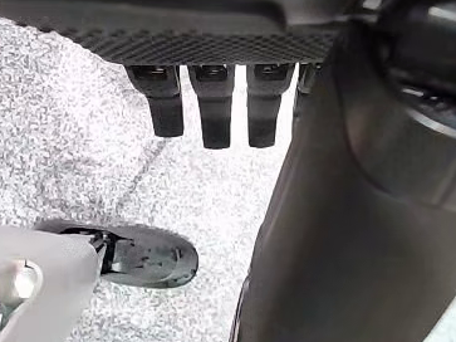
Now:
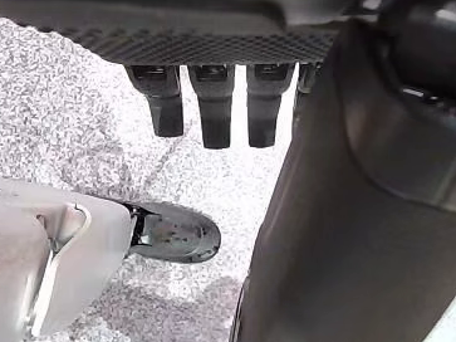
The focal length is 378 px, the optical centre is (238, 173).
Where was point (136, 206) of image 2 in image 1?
[106, 232]
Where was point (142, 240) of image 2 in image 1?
[113, 268]
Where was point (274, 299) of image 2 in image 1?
on the gripper
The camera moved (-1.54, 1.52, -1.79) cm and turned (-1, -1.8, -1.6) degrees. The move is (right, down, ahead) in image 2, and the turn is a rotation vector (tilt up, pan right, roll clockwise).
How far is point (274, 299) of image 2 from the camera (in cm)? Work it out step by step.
In image 1: it moves with the camera, so can't triangulate
Estimated depth ≈ 7.2 cm
